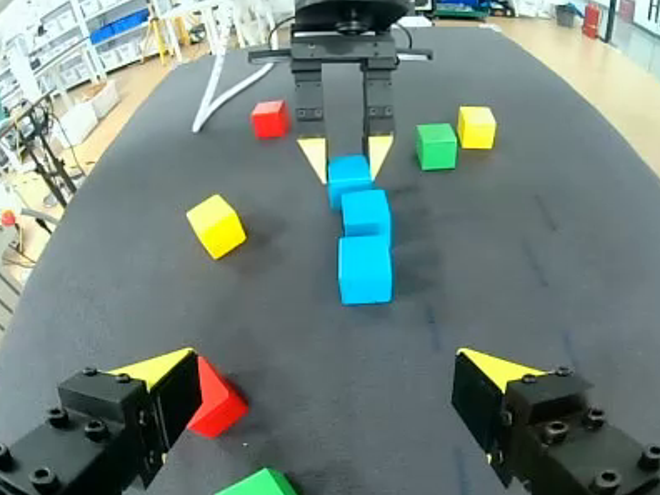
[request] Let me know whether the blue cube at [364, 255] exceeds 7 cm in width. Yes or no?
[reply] No.
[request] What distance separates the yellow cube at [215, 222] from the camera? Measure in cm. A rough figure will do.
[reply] 24 cm.
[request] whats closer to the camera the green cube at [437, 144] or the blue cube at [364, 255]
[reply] The blue cube.
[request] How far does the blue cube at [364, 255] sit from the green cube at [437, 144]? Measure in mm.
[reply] 134 mm.
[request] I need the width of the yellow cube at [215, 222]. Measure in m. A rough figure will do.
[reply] 0.03 m.
